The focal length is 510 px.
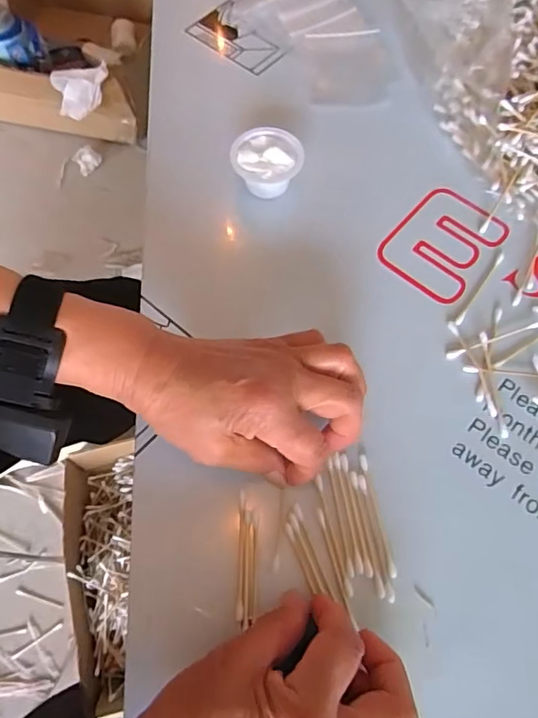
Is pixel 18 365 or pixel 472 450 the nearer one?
pixel 18 365

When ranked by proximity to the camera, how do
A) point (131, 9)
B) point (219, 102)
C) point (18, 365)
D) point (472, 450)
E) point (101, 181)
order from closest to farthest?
point (18, 365) < point (472, 450) < point (219, 102) < point (101, 181) < point (131, 9)

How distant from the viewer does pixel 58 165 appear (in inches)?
40.53

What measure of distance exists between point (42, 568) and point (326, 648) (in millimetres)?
608

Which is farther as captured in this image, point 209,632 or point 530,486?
point 530,486

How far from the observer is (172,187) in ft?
1.508

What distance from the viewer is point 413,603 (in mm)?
292

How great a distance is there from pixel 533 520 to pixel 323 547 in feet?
0.423

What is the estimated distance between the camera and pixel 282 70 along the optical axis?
1.514 ft

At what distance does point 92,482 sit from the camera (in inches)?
29.84

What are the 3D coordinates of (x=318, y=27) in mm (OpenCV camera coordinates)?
(45, -305, 474)

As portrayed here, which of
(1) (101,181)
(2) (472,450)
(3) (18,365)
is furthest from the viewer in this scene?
(1) (101,181)

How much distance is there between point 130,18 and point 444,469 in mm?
1197

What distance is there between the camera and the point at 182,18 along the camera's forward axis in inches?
19.31

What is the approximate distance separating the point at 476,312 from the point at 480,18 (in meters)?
0.247

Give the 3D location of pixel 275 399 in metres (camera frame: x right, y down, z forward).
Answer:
(0.003, 0.021, 0.262)

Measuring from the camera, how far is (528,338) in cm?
35.4

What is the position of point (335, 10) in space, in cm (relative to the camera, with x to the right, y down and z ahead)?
(6.2, -32.6, 48.0)

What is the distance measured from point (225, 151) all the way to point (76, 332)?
0.861ft

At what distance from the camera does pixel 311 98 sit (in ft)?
1.472

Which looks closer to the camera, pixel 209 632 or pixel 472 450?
pixel 209 632

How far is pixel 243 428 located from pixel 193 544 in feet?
0.290

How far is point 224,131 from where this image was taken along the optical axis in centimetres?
46.0
